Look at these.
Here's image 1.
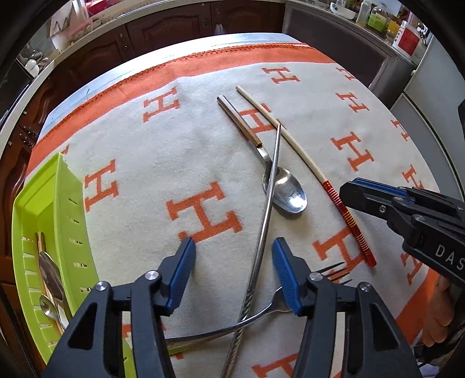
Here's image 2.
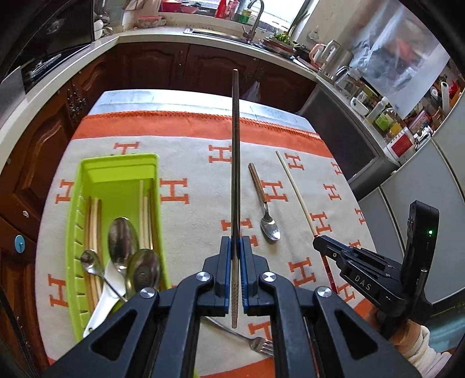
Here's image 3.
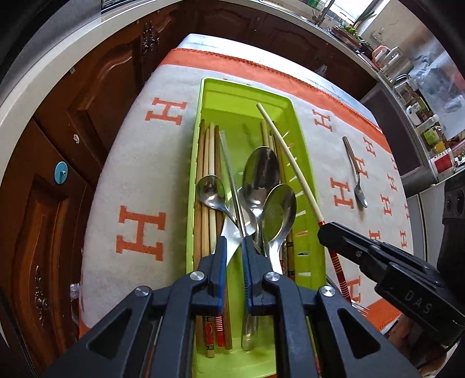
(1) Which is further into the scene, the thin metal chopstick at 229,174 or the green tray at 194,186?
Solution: The thin metal chopstick
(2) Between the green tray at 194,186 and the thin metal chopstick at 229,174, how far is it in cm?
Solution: Approximately 5.7 cm
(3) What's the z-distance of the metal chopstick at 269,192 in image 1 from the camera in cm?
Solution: Approximately 13.5 cm
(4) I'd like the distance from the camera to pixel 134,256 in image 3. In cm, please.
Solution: Approximately 13.6 cm
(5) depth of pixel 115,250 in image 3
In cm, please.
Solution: Approximately 13.1 cm
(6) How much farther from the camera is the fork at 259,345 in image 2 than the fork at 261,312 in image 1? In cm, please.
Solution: 6.3 cm
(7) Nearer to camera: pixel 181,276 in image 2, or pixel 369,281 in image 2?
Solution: Pixel 369,281 in image 2
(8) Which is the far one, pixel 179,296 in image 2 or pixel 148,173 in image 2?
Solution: Pixel 148,173 in image 2
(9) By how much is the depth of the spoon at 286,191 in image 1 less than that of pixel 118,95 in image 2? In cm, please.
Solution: 20.0 cm
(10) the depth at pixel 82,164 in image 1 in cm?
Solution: Approximately 15.3 cm
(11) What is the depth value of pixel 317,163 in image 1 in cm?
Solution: Approximately 15.1 cm
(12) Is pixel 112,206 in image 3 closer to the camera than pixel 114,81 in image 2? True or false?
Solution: True
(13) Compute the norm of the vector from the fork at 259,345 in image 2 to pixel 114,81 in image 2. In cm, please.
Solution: Approximately 105.7 cm
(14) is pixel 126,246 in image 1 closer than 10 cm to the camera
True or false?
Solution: False
